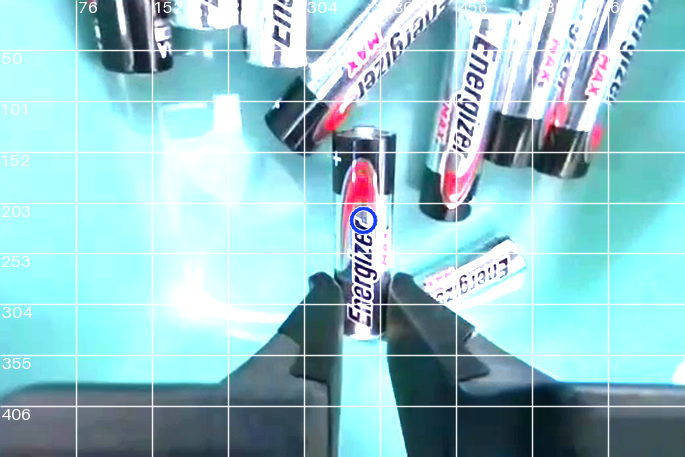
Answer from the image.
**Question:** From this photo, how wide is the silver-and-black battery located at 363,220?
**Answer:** 1.2 cm

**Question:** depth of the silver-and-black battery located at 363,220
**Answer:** 9.6 cm

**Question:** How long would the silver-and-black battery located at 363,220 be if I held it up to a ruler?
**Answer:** 4.9 cm

